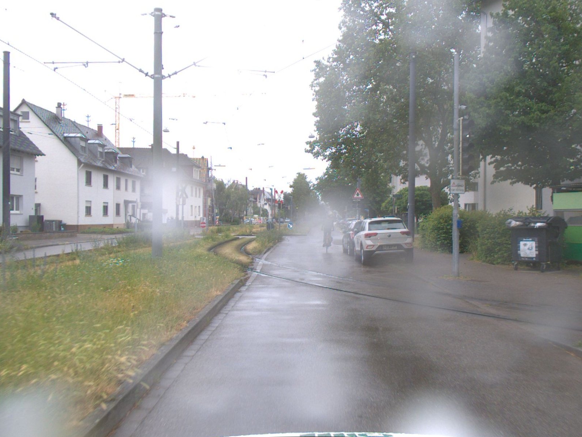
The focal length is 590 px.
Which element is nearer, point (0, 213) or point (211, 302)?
point (211, 302)

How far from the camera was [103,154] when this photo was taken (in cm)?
6344

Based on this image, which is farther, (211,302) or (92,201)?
(92,201)

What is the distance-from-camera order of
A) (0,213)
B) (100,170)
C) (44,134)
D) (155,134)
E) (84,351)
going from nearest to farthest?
1. (84,351)
2. (155,134)
3. (0,213)
4. (44,134)
5. (100,170)

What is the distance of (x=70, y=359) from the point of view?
495 centimetres

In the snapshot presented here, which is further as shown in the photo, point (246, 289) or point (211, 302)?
point (246, 289)

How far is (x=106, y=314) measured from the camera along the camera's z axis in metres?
6.44

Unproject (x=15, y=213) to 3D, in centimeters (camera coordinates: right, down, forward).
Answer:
(-2019, -34, 4394)

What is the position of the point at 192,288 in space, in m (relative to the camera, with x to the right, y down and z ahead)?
(-1.62, 1.10, 9.74)

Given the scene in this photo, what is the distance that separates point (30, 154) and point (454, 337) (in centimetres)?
4345

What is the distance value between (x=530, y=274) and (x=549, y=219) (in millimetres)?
1773

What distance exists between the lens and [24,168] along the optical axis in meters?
44.8

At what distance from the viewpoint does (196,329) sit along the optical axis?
7.53 m

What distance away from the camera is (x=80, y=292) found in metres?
8.95

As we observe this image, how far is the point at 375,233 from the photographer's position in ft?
64.8

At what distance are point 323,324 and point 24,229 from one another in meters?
42.0

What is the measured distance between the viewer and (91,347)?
5.37 metres

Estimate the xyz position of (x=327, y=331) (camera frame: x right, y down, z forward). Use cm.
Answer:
(50, 146, 795)

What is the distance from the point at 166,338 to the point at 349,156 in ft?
123

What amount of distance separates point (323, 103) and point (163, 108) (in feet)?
87.9

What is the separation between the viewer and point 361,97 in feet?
134

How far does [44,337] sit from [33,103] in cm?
5529

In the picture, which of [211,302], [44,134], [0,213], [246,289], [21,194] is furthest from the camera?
[44,134]
